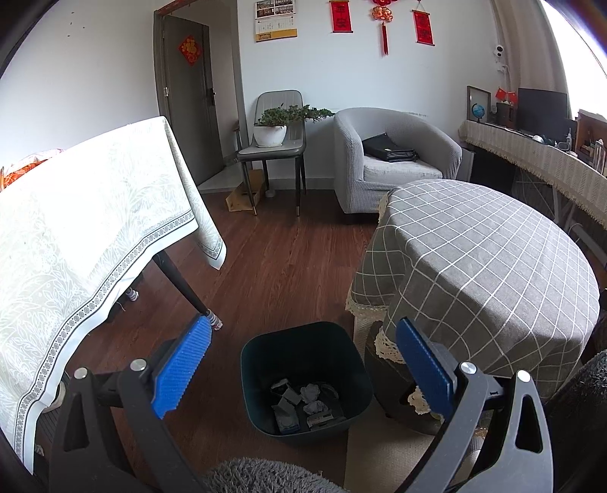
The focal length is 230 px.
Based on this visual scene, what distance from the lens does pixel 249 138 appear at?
1.69 metres

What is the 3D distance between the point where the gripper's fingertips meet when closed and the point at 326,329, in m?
0.37

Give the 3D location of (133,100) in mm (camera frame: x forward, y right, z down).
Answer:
(1240, -1401, -1258)

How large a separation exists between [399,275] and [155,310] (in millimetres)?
1005

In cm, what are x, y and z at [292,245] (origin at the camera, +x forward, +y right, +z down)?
(122.1, -4.8, -3.1)

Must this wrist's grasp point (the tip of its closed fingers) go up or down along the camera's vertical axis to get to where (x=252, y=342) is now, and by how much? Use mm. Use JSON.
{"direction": "down", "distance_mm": 150}

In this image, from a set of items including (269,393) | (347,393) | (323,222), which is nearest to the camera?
(347,393)

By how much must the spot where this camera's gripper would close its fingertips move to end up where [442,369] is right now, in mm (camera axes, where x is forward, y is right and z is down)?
(-66, 50, 8)

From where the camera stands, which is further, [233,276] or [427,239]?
[233,276]

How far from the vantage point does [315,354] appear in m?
0.53

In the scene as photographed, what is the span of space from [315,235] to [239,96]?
127.9 centimetres

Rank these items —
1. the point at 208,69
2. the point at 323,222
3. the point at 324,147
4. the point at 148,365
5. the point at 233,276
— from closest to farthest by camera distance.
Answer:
the point at 148,365 → the point at 233,276 → the point at 323,222 → the point at 324,147 → the point at 208,69

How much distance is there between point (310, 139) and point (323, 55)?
2.266 feet

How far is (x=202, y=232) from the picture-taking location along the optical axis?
22.16 inches

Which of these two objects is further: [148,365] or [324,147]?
[324,147]

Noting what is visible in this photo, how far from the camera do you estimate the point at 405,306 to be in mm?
264

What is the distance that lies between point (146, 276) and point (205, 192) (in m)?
1.24

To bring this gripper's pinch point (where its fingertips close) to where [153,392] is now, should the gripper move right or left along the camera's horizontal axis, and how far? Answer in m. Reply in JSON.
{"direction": "left", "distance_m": 0.051}

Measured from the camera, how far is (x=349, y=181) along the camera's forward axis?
1132mm

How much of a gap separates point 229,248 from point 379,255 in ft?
3.35

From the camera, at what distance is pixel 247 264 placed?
1.11 metres

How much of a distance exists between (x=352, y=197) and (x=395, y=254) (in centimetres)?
91.4

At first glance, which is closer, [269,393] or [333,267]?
[269,393]

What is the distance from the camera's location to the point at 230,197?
1.61 metres

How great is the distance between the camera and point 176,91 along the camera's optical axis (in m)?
1.66

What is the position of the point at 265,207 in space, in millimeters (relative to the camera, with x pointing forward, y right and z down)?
(1638, -258, -314)

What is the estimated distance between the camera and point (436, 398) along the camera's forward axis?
6.1cm
